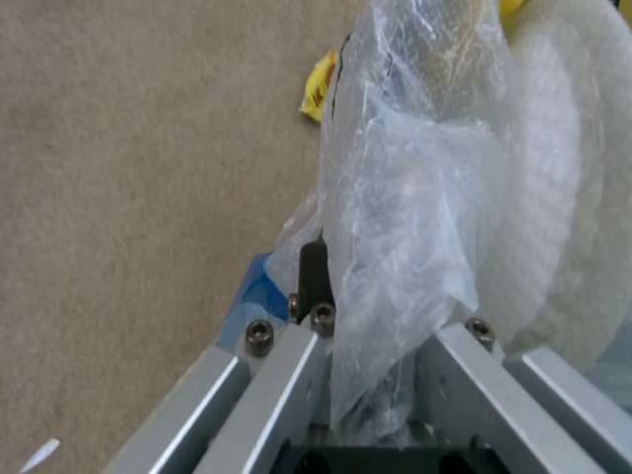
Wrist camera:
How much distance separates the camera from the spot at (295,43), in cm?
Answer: It's 47.1 centimetres away.
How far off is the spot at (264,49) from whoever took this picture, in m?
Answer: About 0.457 metres from the camera.
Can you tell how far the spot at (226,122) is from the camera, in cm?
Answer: Roughly 41.1 centimetres from the viewpoint.
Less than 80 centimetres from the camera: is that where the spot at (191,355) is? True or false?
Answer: True
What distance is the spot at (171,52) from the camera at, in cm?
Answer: Maybe 42.6 centimetres.
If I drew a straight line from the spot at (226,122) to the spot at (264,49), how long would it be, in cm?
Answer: Looks like 11.1 centimetres.
